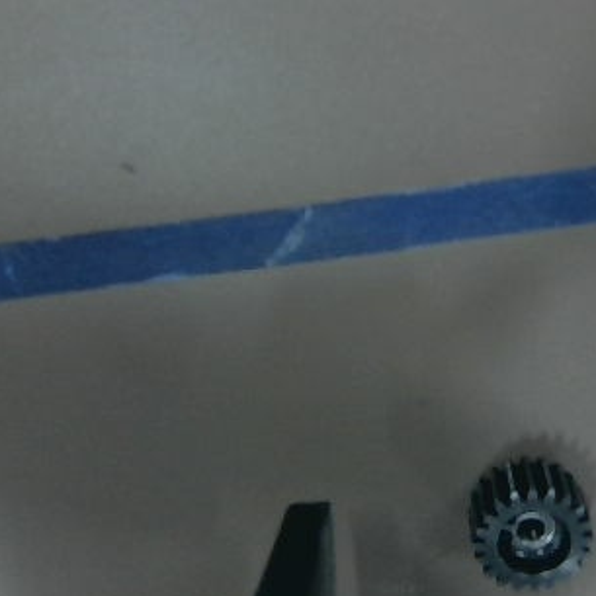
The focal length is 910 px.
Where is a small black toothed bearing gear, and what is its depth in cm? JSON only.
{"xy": [532, 534], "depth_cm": 16.6}
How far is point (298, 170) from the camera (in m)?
0.151
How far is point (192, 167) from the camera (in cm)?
15.0
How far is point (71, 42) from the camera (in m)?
0.144
